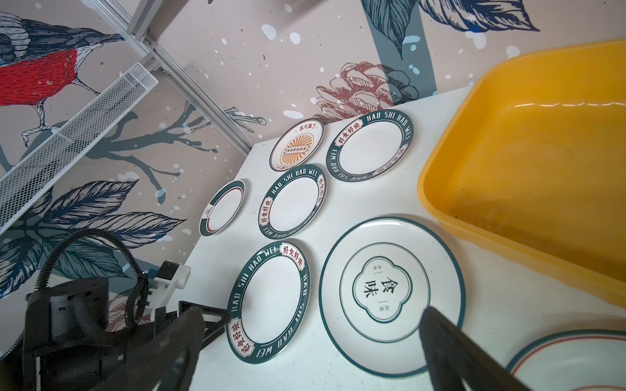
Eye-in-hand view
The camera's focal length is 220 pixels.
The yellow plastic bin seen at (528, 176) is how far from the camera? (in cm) I'd estimate 26.1cm.
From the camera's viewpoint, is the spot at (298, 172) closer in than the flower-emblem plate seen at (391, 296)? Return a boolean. False
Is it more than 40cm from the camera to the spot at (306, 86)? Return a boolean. True
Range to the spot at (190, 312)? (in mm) Depth: 87mm.
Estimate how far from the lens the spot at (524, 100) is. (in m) Roughly 0.302m from the viewpoint.
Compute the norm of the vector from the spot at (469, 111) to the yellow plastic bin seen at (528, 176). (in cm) Estimated: 10.0cm.
